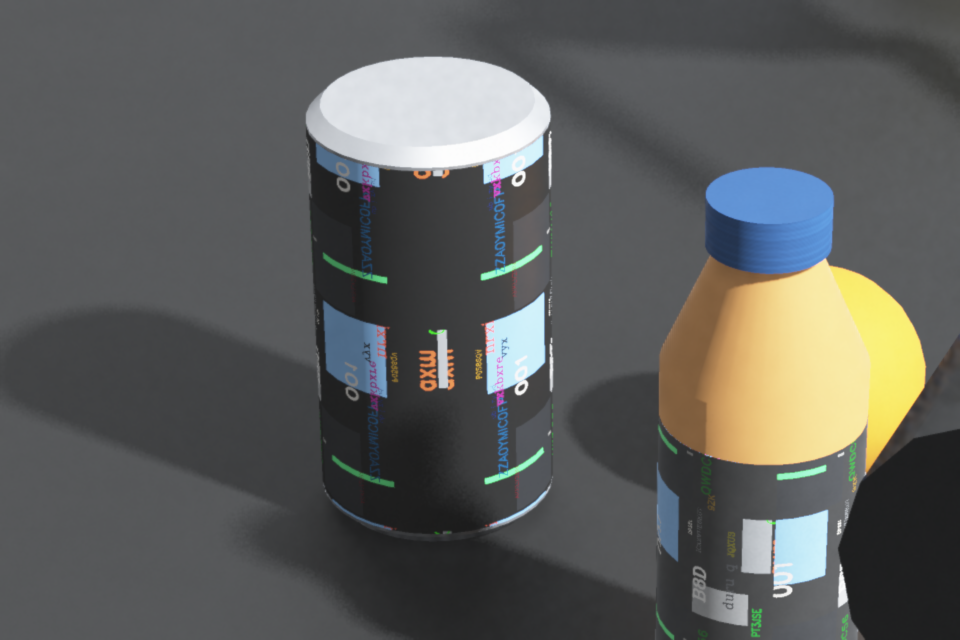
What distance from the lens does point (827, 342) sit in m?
0.742

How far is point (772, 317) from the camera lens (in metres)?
0.737

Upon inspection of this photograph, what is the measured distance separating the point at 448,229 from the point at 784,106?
0.327 meters

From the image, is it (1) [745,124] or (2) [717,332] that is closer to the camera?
(2) [717,332]

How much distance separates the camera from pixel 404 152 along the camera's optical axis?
2.693 ft

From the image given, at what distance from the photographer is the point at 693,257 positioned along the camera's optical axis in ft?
3.371

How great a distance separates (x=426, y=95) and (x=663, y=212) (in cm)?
22.2

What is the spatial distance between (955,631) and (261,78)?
2.177 feet

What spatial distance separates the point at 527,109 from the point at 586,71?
1.055ft

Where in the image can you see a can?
[432, 295]

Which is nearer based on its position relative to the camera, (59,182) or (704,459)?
(704,459)

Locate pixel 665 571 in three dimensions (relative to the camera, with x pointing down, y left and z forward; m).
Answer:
(0.062, -0.046, 0.780)

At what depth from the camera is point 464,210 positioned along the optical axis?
0.827m

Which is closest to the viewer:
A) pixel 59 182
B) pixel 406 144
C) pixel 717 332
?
pixel 717 332

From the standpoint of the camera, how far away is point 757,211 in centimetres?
73.3

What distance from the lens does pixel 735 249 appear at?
0.734 meters

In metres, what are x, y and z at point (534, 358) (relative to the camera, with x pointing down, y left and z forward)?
(0.011, -0.015, 0.864)

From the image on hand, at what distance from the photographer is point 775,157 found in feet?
3.583
